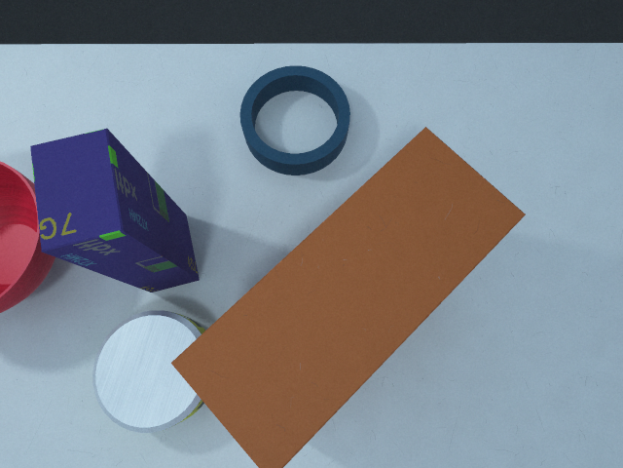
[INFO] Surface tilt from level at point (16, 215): 36 degrees
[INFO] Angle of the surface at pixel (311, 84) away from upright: 0 degrees
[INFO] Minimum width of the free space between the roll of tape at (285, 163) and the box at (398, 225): 6 cm
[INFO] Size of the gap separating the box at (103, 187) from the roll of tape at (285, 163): 8 cm
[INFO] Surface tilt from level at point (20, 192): 56 degrees
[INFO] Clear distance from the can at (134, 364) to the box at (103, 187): 2 cm
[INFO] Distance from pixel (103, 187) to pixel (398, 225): 15 cm
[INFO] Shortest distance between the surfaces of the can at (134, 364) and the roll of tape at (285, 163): 14 cm
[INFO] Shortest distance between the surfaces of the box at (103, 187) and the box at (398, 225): 6 cm
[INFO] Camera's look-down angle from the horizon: 75 degrees
